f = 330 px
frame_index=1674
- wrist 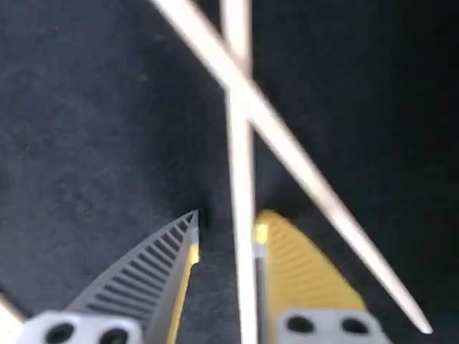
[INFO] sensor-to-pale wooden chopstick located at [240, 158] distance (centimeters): 10.0
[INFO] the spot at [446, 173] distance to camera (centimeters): 10.5
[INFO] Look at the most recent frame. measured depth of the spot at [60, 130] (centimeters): 9.5
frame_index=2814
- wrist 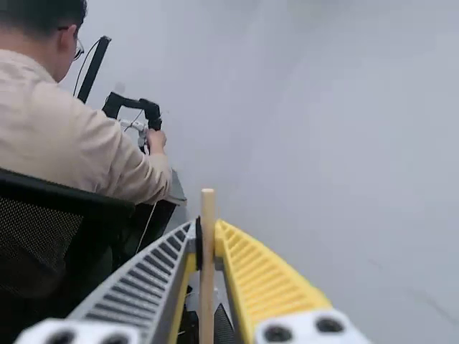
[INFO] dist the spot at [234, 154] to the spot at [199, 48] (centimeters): 55.1
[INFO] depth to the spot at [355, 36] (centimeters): 115.1
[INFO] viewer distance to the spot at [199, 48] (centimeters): 160.0
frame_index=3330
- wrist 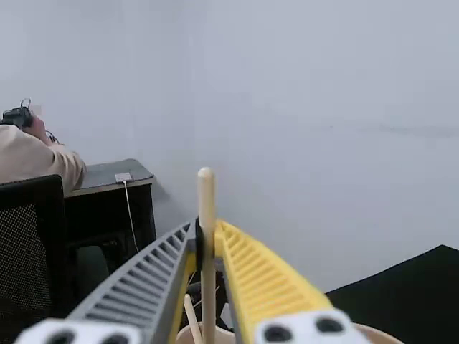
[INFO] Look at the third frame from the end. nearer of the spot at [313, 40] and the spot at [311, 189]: spot at [313, 40]
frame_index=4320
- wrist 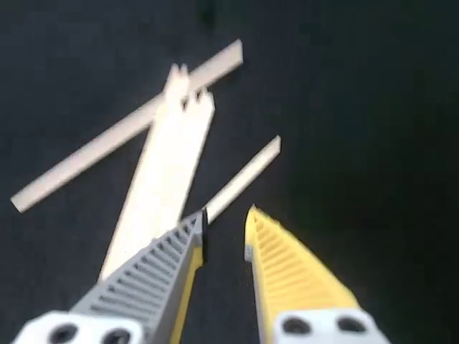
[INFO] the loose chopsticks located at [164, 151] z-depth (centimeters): 22.5
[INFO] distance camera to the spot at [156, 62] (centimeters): 23.9
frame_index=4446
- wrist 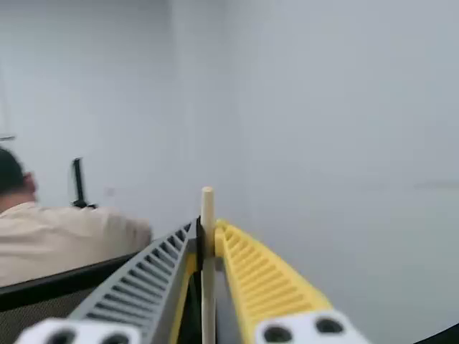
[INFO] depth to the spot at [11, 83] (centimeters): 159.3
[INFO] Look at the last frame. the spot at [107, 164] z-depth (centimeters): 168.6
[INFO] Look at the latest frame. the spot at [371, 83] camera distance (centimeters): 85.6
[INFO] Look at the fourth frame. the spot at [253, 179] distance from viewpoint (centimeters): 21.7
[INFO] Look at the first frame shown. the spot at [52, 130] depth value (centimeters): 9.5
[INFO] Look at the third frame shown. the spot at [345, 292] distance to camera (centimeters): 52.9
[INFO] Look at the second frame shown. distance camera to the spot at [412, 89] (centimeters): 89.4
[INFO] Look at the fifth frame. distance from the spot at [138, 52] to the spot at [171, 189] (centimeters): 72.9
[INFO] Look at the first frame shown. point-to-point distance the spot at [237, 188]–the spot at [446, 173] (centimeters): 6.7
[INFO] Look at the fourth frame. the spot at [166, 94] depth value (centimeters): 23.5
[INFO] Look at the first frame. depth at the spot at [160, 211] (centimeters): 11.0
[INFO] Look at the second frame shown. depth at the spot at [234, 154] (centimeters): 158.5
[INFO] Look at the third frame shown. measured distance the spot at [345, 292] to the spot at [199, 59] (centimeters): 103.1
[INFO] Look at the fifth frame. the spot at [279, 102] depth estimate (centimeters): 118.8
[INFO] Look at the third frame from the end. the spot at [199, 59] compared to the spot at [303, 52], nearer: spot at [303, 52]
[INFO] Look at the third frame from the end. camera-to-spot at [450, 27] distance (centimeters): 54.8
